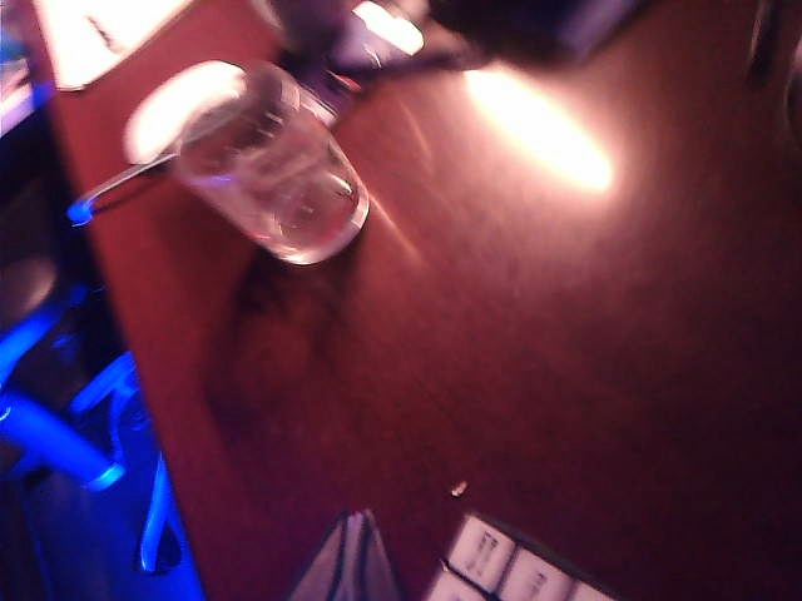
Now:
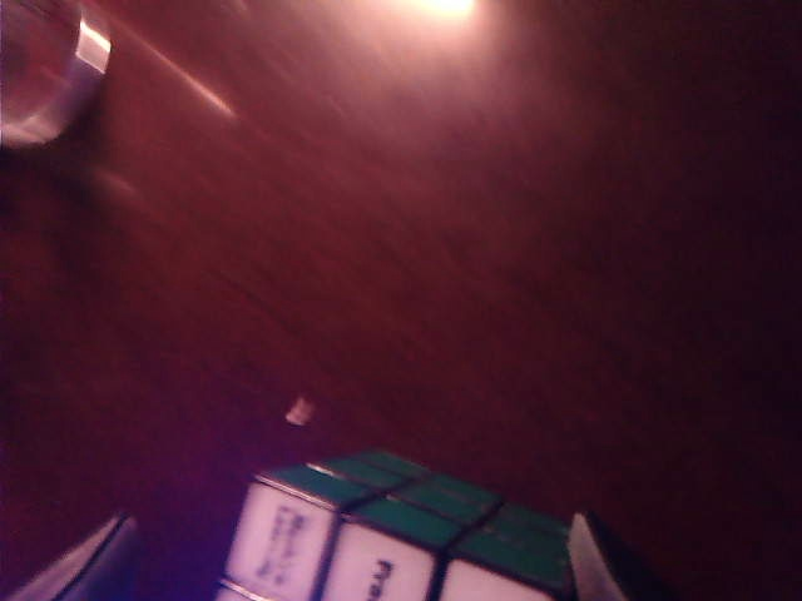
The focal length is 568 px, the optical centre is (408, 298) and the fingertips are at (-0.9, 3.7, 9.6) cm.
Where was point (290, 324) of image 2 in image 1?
[461, 427]
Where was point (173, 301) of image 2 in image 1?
[384, 393]
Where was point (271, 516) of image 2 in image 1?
[479, 536]
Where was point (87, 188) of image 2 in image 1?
[335, 302]
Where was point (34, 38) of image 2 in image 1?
[331, 206]
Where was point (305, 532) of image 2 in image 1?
[497, 550]
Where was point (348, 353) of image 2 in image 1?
[498, 455]
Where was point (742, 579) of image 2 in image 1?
out of view
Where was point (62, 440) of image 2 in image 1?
[292, 470]
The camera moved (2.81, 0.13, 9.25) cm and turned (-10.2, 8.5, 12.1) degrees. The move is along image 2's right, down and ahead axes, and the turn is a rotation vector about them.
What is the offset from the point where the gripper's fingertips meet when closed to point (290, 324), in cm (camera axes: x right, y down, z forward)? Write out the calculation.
Match in image 1: (461, 427)
Lens distortion: small
Corrected for the turn = (461, 427) rotated by (10.2, -8.5, -12.1) degrees = (391, 319)
Disparity in x = 391 - 290 = 101 px
Pixels from centre = 391 - 408 = -17 px
Depth = (focal length * move right - pixels from centre * move ahead) / disparity = (568 * 2.81 - (-17) * 9.25) / 101 = (1596.08 - (-157.25)) / 101 = 1753.33 / 101 = 17.4 cm
Right of the camera = (x - centre x) * depth / focal length = (290 - 408) * 17.4 / 568 = -3.6 cm
Down from the camera = (y - centre y) * depth / focal length = (324 - 298) * 17.4 / 568 = 0.8 cm
Offset = (right, down, depth) - fingertips = (-3.6, 0.8, 17.4) - (-0.9, 3.7, 9.6) = (-2.7, -2.9, 7.8) cm
If I closed now, would that point be between the fingertips? no
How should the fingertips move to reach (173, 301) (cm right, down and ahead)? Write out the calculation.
Match in image 1: (384, 393)
Lens distortion: small
Corrected for the turn = (384, 393) rotated by (10.2, -8.5, -12.1) degrees = (310, 304)
Disparity in x = 310 - 173 = 137 px
Pixels from centre = 310 - 408 = -98 px
Depth = (focal length * move right - pixels from centre * move ahead) / disparity = (568 * 2.81 - (-98) * 9.25) / 137 = (1596.08 - (-906.5)) / 137 = 2502.58 / 137 = 18.3 cm
Right of the camera = (x - centre x) * depth / focal length = (173 - 408) * 18.3 / 568 = -7.6 cm
Down from the camera = (y - centre y) * depth / focal length = (301 - 298) * 18.3 / 568 = 0.1 cm
Offset = (right, down, depth) - fingertips = (-7.6, 0.1, 18.3) - (-0.9, 3.7, 9.6) = (-6.7, -3.6, 8.7) cm
If I closed now, would that point be between the fingertips? no
